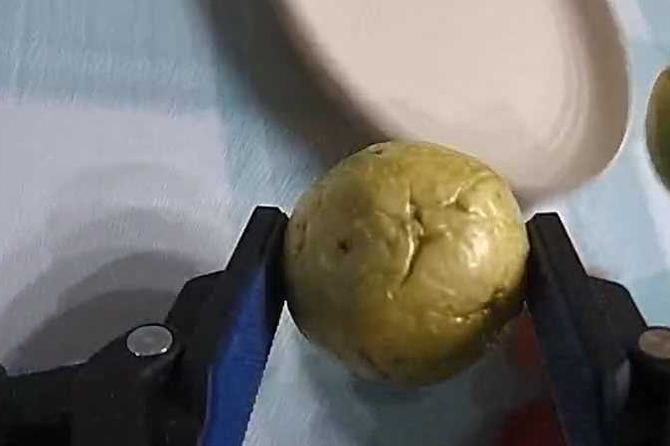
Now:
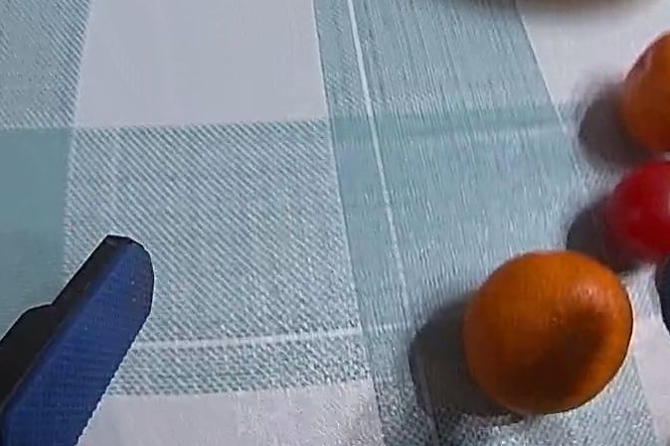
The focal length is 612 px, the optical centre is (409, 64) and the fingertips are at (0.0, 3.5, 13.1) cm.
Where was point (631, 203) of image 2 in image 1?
[506, 443]
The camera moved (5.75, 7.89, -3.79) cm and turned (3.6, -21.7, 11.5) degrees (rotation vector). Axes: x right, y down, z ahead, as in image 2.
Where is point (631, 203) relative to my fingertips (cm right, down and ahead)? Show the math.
In image 1: (506, 443)
Lens distortion: too large to triangulate
Depth ≈ 16.7 cm
Right of the camera ≈ 6.5 cm
Down from the camera ≈ 4.0 cm
From the fingertips = (right, down, depth) − fingertips = (6.5, 4.0, 16.7) − (0.0, 3.5, 13.1) = (6.5, 0.5, 3.6) cm
Between the fingers? no
